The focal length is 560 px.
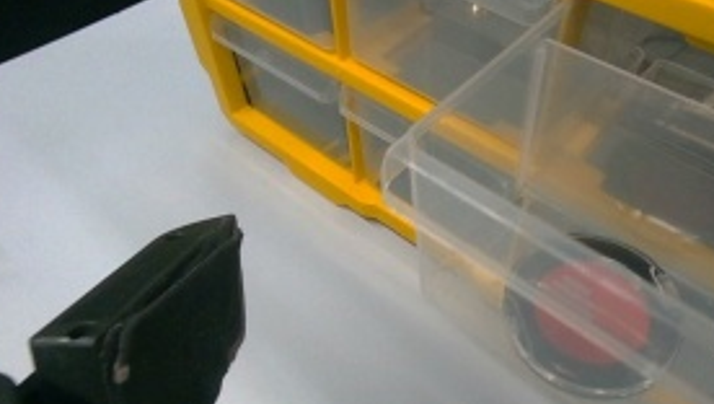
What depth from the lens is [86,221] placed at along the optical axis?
409 millimetres

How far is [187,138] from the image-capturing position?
45.8 cm

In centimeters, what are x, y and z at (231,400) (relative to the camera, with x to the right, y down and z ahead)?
(-6.7, 10.8, 31.3)

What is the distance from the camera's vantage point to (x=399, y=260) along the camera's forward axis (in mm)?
362

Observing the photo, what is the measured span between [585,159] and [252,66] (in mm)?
265

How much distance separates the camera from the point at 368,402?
0.303 meters

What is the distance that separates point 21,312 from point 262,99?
0.202m

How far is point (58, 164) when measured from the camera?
45.0cm

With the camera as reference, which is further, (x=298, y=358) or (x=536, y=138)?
(x=298, y=358)

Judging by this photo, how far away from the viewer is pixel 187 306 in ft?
0.252

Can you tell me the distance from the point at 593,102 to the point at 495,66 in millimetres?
38

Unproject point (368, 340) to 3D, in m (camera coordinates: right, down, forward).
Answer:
(0.008, 0.080, 0.327)

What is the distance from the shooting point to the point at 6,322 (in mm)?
360

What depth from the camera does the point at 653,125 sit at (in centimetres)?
16.7

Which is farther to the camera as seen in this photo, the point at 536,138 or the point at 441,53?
the point at 441,53

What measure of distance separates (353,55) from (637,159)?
16.6 centimetres

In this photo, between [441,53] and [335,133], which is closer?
[441,53]

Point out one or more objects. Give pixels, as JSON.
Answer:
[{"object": "pulled-out clear drawer", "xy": [658, 280]}]
